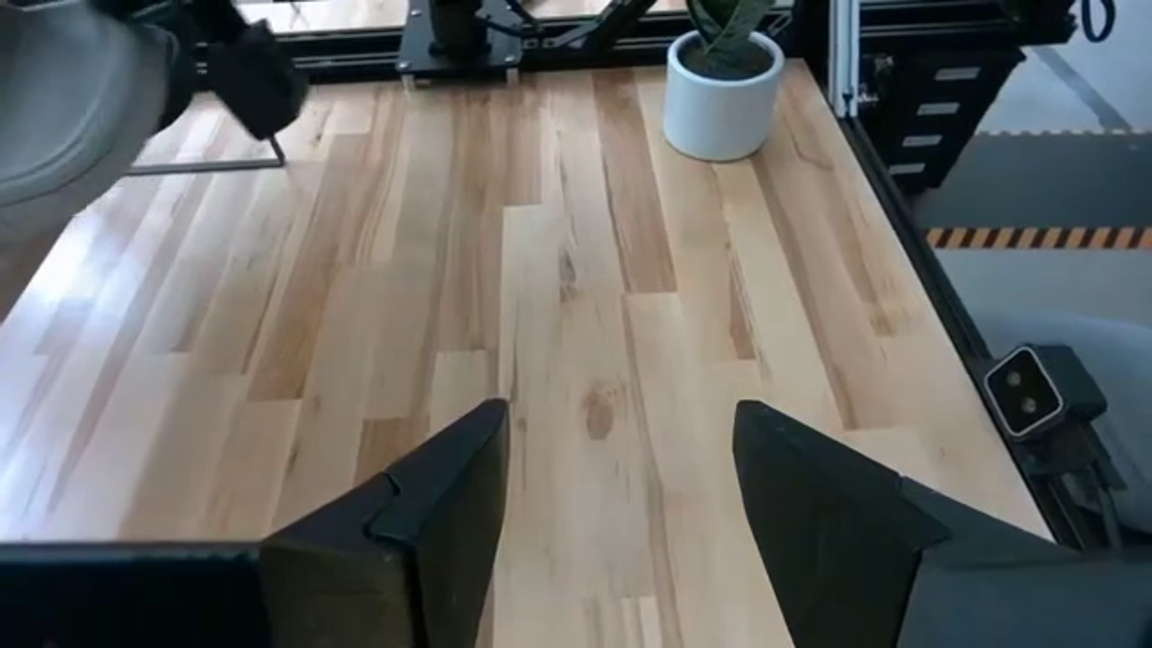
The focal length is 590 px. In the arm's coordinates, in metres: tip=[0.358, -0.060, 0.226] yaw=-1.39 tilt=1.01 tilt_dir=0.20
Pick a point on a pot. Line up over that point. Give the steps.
Pot: at (724, 90)
Spot straight below the gripper: below the image
Error right in the image ≈ 0.100 m
Error up in the image ≈ 0.381 m
Image right, in the arm's axes = (cos(yaw), sin(yaw)) = (cos(-1.39), sin(-1.39)) = (0.180, -0.984)
Image up, in the arm's axes = (-sin(yaw), cos(yaw)) = (0.984, 0.180)
Move = error right × image right + error up × image up = 0.100 × (0.180, -0.984) + 0.381 × (0.984, 0.180) = (0.393, -0.030) m
New position = tip + move = (0.358, -0.060) + (0.393, -0.030) = (0.751, -0.090) m
Distance to move = √(0.393² + (-0.030)²) = 0.394 m
Lined up before moving (within 0.02 m)? 0.394 ≥ 0.02, so no
